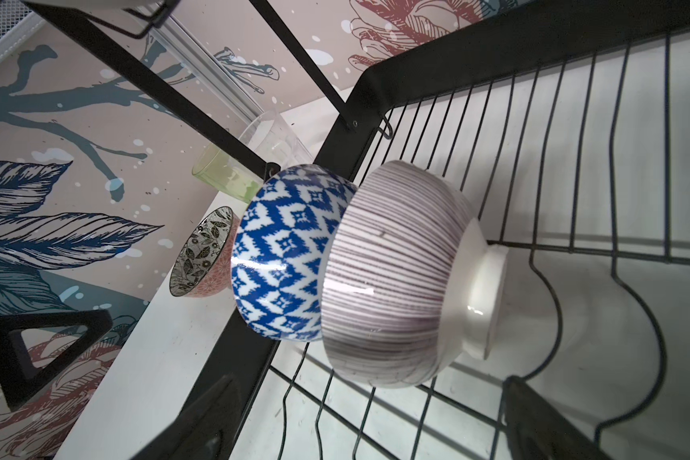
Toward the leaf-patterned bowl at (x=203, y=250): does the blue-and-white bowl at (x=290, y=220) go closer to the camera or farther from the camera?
farther
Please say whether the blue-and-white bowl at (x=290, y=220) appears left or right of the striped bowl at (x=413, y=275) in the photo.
left
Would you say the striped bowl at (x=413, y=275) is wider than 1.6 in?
Yep.
